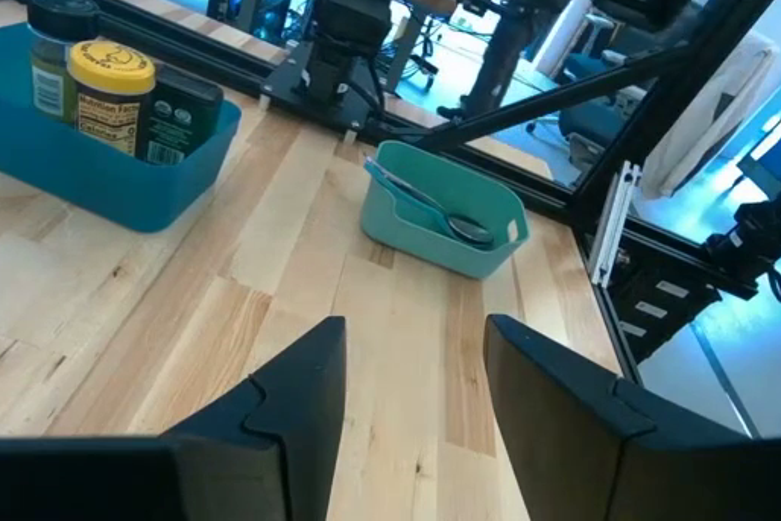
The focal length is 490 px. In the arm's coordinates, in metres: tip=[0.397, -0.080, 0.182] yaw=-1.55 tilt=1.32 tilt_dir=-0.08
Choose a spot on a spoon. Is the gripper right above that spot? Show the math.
Spoon: pixel (444, 216)
Where the gripper would land: below the picture
Offset right in the picture ≈ 0.112 m
Offset up in the picture ≈ 0.337 m
Picture right, in the arm's axes = (cos(yaw), sin(yaw)) = (cos(-1.55), sin(-1.55)) = (0.021, -1.000)
Picture up, in the arm's axes = (-sin(yaw), cos(yaw)) = (1.000, 0.021)
Move = offset right × picture right + offset up × picture up = 0.112 × (0.021, -1.000) + 0.337 × (1.000, 0.021) = (0.339, -0.105) m
New position = tip + move = (0.397, -0.080) + (0.339, -0.105) = (0.736, -0.185) m
Length of the move = √(0.339² + (-0.105)²) = 0.355 m
Lined up (within 0.02 m)? 0.355 ≥ 0.02, so no
